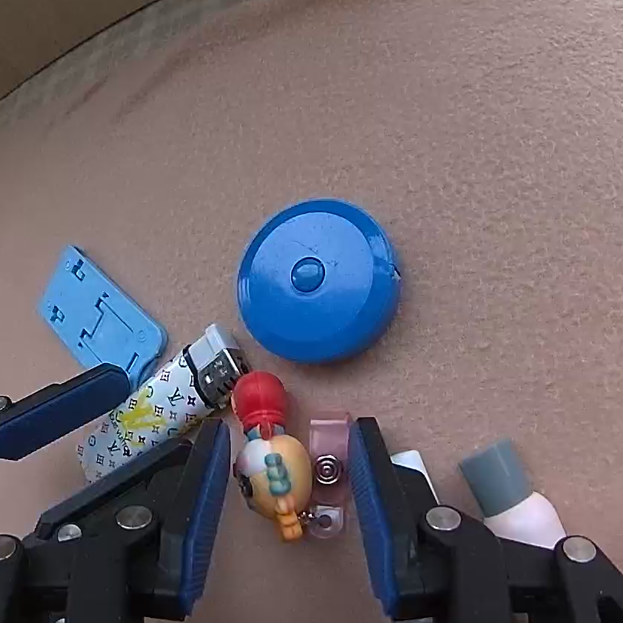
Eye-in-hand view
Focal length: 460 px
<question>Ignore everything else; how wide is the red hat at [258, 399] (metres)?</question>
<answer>0.015</answer>
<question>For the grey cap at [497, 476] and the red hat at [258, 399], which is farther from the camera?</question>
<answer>red hat</answer>
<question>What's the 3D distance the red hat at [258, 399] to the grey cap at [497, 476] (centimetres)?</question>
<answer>6.6</answer>
